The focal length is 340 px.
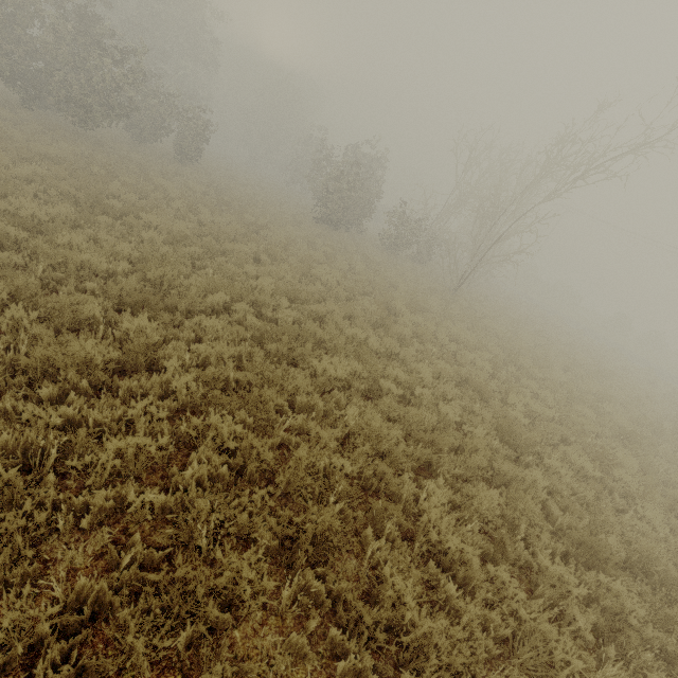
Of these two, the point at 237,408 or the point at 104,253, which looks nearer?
the point at 237,408

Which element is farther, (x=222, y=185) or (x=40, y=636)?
(x=222, y=185)

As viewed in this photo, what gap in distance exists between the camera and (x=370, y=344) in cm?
873

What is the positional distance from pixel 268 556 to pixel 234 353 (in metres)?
3.62

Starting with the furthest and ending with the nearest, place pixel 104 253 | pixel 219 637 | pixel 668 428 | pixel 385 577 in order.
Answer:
pixel 668 428, pixel 104 253, pixel 385 577, pixel 219 637

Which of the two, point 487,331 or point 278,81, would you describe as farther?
point 278,81

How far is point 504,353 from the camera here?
14.0 metres

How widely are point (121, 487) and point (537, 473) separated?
6.50m

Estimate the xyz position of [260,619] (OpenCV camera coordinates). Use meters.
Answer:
(-0.74, 2.61, 3.16)

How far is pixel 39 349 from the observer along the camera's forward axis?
410 cm

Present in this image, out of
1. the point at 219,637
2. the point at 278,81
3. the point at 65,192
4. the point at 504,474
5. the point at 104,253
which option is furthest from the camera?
the point at 278,81

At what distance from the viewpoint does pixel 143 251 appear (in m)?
8.36

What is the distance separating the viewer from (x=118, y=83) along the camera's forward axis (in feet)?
56.3

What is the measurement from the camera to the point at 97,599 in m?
2.78

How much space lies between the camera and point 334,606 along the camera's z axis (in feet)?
11.6

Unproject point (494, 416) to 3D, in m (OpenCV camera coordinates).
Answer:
(3.76, 1.89, 8.22)

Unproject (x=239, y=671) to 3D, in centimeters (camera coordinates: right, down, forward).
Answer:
(-82, 273, 279)

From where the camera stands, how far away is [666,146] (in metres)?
15.5

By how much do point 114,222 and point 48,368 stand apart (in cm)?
703

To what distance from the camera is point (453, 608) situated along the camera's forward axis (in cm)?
385

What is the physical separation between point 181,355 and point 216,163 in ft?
111

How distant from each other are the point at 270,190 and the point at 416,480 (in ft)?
102
